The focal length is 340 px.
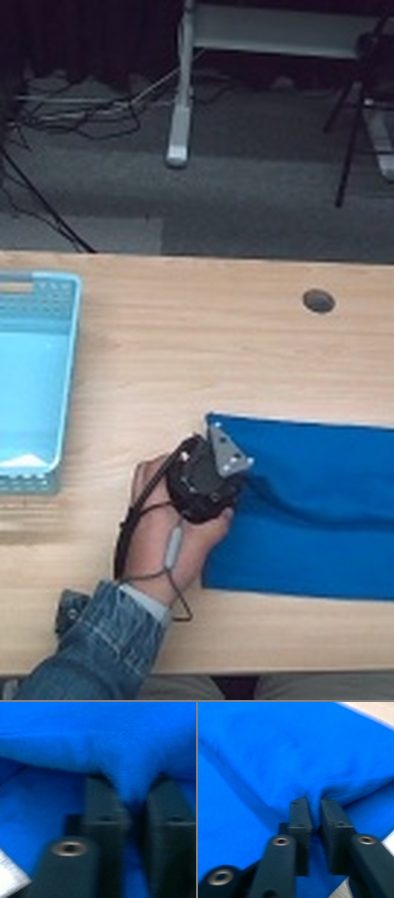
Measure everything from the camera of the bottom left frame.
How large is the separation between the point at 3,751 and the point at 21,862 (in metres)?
0.037

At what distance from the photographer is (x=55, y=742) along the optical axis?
0.111 m

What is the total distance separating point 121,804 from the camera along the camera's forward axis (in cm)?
9.2

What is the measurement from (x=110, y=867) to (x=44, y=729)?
67 millimetres

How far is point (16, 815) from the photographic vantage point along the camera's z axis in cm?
12.4

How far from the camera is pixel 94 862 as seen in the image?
7.1 centimetres

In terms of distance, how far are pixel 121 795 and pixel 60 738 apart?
0.030 metres

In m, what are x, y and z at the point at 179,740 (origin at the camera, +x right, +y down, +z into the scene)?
(0.026, -0.019, 0.109)

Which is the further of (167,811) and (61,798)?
(61,798)

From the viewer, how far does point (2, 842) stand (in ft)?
0.404

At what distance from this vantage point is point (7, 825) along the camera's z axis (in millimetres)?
122

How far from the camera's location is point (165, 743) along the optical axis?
0.108 meters

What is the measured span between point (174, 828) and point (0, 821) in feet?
0.226

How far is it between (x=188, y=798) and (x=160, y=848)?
0.048 metres

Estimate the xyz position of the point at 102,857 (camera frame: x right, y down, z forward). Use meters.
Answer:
(0.001, 0.014, 0.082)

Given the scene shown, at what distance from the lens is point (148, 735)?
0.358 feet

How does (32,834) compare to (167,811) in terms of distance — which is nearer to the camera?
(167,811)

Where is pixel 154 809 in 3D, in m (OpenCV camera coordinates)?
(0.015, 0.002, 0.088)

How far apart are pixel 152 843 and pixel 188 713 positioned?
5.6 cm

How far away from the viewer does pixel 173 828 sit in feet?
0.261
